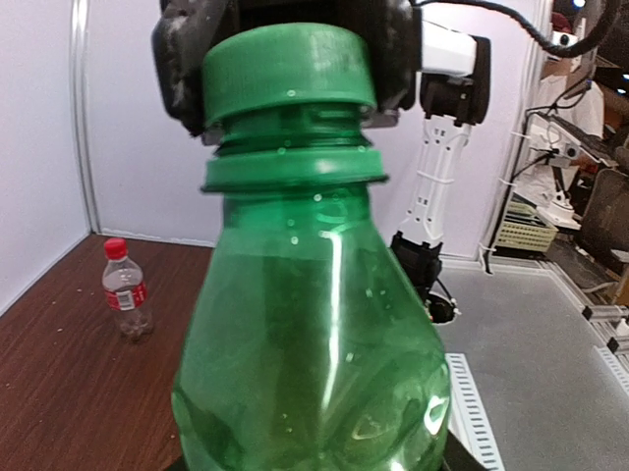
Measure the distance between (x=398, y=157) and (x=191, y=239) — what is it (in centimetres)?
51.4

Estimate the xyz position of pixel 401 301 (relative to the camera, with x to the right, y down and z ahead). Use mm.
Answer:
(17, 12, 68)

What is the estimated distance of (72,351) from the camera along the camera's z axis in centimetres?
38.8

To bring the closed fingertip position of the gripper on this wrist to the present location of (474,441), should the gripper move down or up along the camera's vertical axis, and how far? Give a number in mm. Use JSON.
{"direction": "down", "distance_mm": 198}

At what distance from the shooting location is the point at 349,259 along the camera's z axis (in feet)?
0.218

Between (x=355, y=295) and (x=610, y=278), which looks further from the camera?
(x=610, y=278)

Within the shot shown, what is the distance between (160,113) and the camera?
2.047ft

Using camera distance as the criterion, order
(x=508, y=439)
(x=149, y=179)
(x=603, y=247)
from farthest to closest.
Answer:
(x=603, y=247), (x=149, y=179), (x=508, y=439)

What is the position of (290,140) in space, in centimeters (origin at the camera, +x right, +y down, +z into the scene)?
(-0.6, -2.0, 6.1)

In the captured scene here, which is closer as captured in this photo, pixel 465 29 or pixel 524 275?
pixel 465 29

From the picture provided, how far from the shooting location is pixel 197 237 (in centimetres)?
75.8

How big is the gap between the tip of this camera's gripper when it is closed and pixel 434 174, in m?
0.413

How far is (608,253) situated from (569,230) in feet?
2.573

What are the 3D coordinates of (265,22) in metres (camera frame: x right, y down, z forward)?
(-0.019, -0.074, 0.090)

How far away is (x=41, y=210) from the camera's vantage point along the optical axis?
542mm

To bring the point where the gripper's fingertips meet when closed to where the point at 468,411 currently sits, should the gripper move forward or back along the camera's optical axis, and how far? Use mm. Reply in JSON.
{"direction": "forward", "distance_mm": 292}

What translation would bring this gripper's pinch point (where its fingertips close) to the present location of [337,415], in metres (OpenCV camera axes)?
(0.001, -0.024, -0.041)

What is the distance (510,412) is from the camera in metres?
0.379

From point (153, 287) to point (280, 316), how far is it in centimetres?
59.0

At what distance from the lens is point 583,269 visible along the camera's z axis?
4.683 ft

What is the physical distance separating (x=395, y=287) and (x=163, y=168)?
0.745m

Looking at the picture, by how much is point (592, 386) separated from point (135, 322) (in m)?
0.760

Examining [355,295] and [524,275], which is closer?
[355,295]

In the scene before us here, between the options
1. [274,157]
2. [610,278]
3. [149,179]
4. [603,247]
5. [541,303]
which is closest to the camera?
[274,157]

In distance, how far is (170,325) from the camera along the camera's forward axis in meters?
0.481

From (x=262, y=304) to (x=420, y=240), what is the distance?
447 mm

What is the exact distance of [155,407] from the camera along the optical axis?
1.138ft
